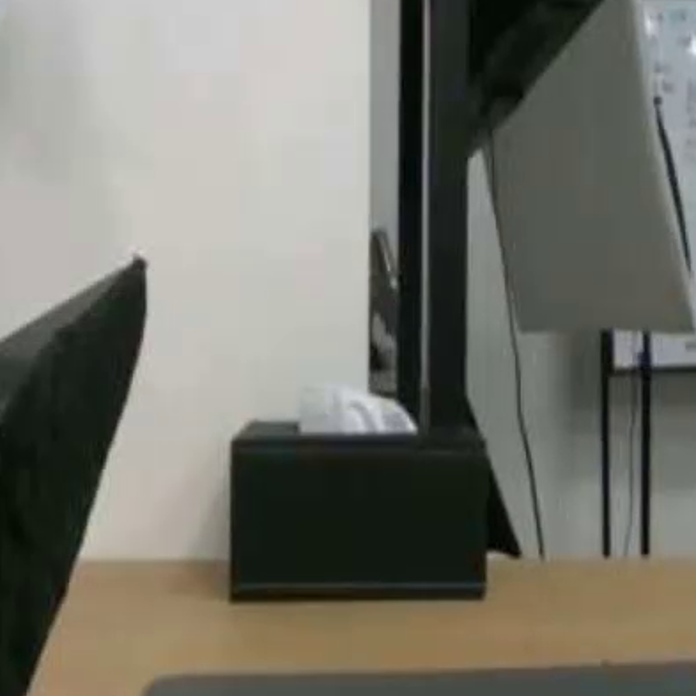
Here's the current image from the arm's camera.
longest dimension the black tissue box approximately 0.196 m
